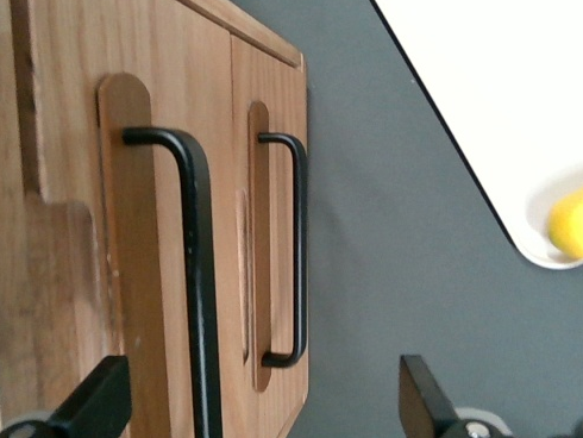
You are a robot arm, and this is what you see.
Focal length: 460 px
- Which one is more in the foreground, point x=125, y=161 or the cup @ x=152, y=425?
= no cup in this image
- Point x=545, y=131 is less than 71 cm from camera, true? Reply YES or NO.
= YES
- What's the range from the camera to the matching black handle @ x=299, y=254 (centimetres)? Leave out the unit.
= 32.8
